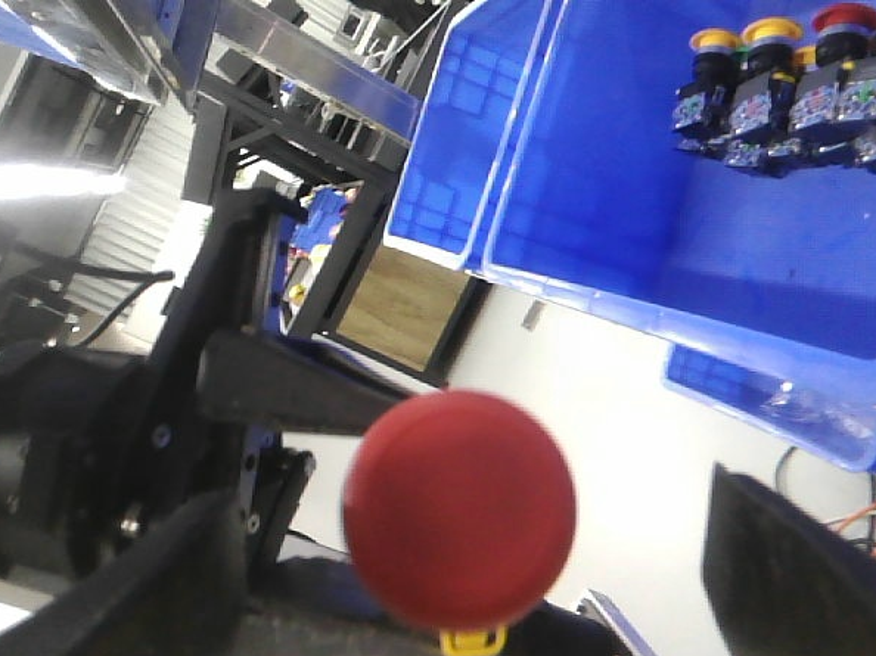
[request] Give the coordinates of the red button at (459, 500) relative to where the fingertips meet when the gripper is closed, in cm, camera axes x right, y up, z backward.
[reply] -0.3, 0.7, 0.7
